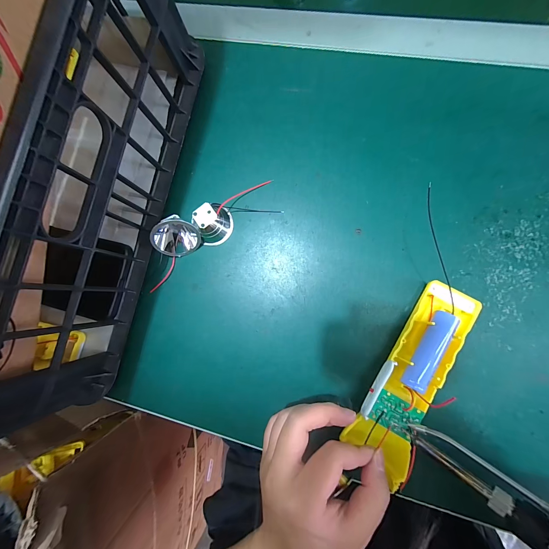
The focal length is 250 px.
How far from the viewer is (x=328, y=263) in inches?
9.68

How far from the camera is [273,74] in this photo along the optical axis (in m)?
0.267

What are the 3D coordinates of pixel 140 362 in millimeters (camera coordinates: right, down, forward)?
(-137, 90, 259)

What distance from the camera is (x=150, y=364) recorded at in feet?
0.846

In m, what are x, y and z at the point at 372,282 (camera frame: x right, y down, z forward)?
(0.093, 0.007, 0.239)

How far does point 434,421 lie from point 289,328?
147 millimetres

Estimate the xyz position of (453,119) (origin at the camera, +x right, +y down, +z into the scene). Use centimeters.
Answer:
(17.0, -14.8, 24.2)

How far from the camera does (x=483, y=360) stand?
0.219 meters

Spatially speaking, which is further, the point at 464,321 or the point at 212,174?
the point at 212,174

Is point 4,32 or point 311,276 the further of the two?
point 311,276

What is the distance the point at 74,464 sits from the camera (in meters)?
0.324

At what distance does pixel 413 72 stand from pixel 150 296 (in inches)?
13.64

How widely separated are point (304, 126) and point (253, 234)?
12.3 centimetres

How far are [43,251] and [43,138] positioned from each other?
80 mm

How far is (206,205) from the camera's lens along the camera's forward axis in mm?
239

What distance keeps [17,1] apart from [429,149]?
0.987 feet

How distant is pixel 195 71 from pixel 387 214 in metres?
0.249

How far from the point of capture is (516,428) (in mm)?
210

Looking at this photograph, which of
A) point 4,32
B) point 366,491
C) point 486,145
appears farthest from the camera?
point 486,145

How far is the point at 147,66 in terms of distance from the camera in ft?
0.693

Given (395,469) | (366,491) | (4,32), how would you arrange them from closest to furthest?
(4,32), (366,491), (395,469)

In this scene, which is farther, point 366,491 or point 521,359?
point 521,359

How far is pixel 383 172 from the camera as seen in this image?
247 millimetres
